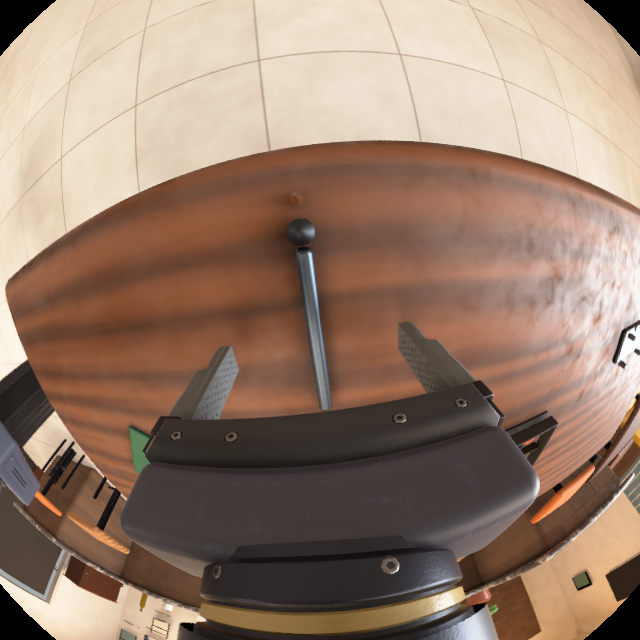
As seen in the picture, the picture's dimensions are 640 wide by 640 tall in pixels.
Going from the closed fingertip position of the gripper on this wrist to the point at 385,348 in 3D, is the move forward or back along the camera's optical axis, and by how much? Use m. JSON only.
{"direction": "forward", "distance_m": 0.024}

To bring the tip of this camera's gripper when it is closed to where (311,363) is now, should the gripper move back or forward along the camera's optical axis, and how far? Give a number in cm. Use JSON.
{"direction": "forward", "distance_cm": 2.6}

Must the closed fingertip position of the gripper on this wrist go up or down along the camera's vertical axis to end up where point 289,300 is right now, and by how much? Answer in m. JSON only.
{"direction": "up", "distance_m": 0.032}

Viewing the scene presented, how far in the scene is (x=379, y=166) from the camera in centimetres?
13.8

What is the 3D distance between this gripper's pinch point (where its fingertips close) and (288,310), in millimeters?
33

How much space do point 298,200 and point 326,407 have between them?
0.152m

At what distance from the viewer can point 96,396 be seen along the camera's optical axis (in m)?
0.201

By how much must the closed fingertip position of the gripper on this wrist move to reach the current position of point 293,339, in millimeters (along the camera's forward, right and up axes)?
(18, -17, 4)

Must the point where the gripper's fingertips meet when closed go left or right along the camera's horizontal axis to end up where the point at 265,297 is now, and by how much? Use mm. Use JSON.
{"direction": "left", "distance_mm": 35}

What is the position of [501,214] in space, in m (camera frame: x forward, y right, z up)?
(0.148, 0.143, 0.083)

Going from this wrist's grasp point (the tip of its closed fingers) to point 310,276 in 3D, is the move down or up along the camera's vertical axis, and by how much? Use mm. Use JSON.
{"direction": "up", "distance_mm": 45}

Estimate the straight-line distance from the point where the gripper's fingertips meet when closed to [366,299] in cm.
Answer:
4.9

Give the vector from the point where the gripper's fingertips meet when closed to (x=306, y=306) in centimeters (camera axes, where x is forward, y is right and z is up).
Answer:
(-0.6, -0.6, 2.7)

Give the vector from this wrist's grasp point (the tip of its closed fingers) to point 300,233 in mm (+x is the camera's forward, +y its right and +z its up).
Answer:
(-34, -8, 65)

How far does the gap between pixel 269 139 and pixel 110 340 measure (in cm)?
91.1

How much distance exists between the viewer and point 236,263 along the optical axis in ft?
0.520

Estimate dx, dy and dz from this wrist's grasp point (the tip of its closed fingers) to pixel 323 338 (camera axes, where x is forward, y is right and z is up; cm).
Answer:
(0.6, 0.5, 0.6)

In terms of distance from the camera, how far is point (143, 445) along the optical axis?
221mm

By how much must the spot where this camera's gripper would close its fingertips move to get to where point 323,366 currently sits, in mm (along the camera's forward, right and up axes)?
(13, 5, -15)
